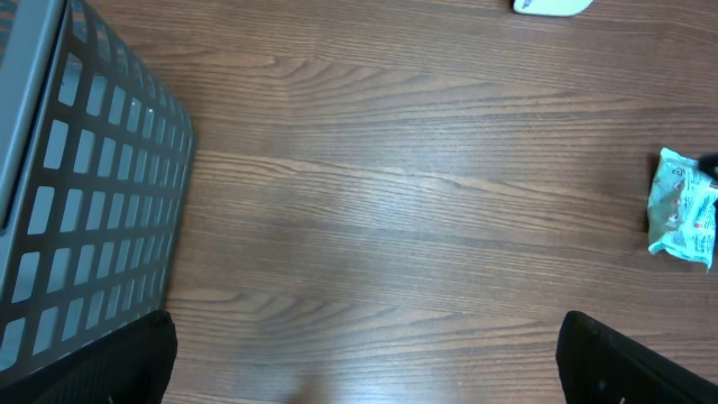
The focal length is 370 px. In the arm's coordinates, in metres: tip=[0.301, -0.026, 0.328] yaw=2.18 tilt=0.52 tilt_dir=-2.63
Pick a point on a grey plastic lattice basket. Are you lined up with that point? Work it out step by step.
Grey plastic lattice basket: at (98, 140)
Going straight down, the gripper lands at: (343, 249)
Error right in the picture ≈ -0.159 m
Error up in the picture ≈ 0.081 m
Picture right, in the arm's axes = (cos(yaw), sin(yaw)) = (cos(2.18), sin(2.18)) = (-0.572, 0.820)
Picture up, in the arm's axes = (-sin(yaw), cos(yaw)) = (-0.820, -0.572)
Move = error right × picture right + error up × picture up = -0.159 × (-0.572, 0.820) + 0.081 × (-0.820, -0.572) = (0.025, -0.177) m
New position = tip + move = (0.301, -0.026) + (0.025, -0.177) = (0.326, -0.203) m
Length of the move = √(0.025² + (-0.177)²) = 0.179 m
Lined up (within 0.02 m)? 0.179 ≥ 0.02, so no
